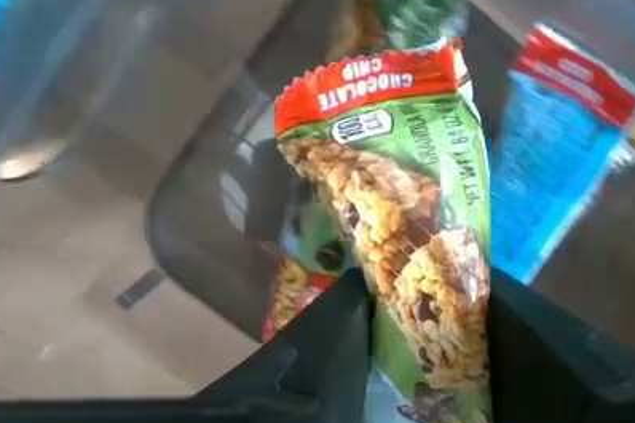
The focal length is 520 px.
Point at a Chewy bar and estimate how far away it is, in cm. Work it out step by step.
Location: (571, 107)
Endpoints: (500, 137), (596, 187)
Span in pixels = √((596 - 500)² + (187 - 137)²) = 108 px
Physical span ≈ 2.7 cm
Depth = focal length × physical span / span in pixels = 520 × 2.7 / 108 = 13.0 cm
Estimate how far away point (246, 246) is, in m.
0.16
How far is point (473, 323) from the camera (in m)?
0.09
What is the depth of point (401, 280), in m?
0.09
